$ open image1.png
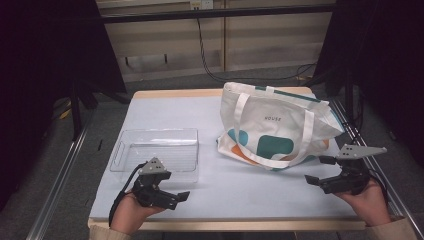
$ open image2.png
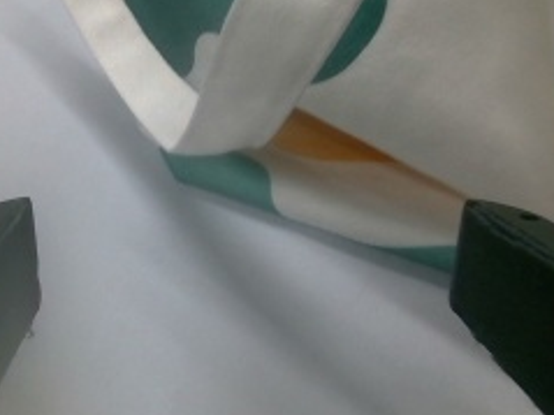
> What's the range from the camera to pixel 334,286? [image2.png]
about 0.192 meters
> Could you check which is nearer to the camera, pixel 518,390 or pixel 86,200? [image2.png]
pixel 518,390
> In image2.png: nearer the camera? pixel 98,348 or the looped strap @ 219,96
the looped strap @ 219,96
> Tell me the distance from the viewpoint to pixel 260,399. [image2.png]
about 0.169 meters
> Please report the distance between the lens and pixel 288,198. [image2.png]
about 0.199 meters
